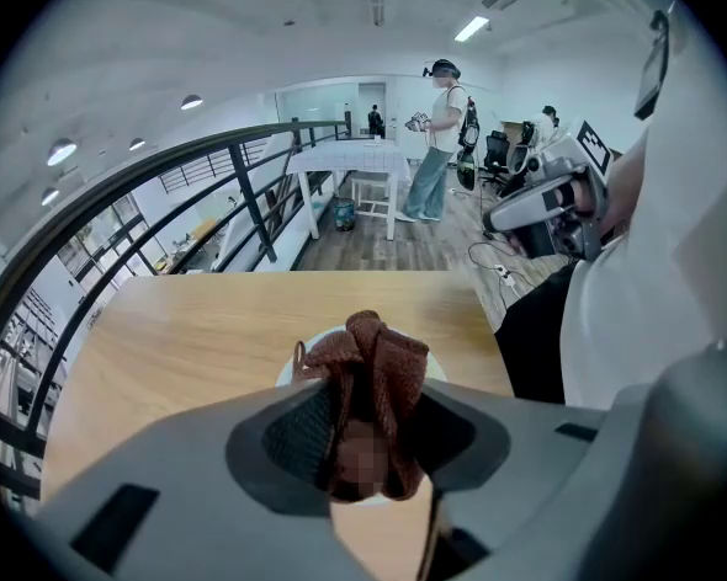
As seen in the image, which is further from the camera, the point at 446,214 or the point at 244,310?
the point at 446,214

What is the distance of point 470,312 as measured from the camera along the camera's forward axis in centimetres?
20.9

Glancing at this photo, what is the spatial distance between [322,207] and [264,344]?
6.858ft

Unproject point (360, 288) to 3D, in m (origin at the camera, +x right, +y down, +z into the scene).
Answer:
(-0.004, -0.002, 0.239)

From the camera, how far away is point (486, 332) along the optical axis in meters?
0.189

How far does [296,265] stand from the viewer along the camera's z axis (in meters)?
1.395

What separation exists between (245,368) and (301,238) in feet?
5.096

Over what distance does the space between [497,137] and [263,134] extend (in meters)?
4.648

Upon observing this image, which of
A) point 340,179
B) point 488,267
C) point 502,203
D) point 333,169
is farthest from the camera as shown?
point 340,179

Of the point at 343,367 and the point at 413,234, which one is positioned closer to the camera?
the point at 343,367

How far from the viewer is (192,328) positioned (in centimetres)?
20.0

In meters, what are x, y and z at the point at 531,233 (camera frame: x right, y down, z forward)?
(0.194, -0.065, 0.166)

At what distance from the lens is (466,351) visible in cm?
17.7

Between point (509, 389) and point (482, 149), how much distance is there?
5.462 meters

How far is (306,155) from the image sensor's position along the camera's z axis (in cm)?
115.2

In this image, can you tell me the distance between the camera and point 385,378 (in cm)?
8.4

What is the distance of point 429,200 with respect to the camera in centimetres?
173.1

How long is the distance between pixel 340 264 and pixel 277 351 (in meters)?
1.298

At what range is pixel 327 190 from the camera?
2371 mm

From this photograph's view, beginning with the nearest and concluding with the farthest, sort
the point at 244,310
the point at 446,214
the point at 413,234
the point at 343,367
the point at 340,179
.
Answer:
the point at 343,367, the point at 244,310, the point at 413,234, the point at 446,214, the point at 340,179

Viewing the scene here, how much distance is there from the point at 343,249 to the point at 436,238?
889mm

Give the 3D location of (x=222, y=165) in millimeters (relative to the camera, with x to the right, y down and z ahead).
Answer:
(-3924, -3446, 3822)

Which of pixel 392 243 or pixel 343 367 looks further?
pixel 392 243
